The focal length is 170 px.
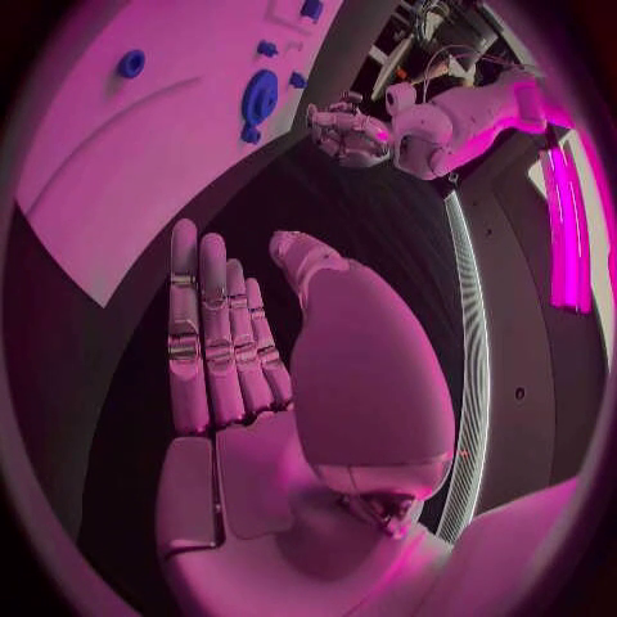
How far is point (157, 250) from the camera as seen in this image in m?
0.154

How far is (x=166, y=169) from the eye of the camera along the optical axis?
10.6cm

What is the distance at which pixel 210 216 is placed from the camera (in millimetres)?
236

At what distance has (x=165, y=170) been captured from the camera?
0.347ft

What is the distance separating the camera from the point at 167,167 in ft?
0.350
